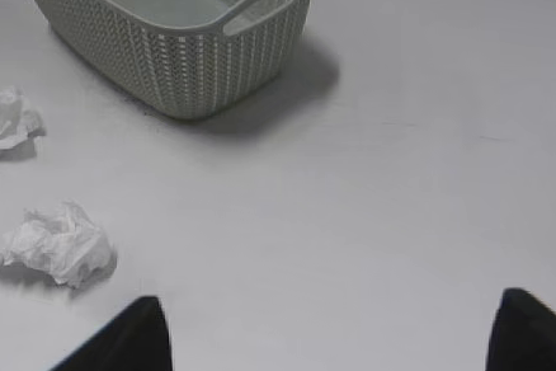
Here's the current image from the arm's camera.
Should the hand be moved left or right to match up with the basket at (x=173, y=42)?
Left
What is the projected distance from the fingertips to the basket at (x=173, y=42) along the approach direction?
284 millimeters
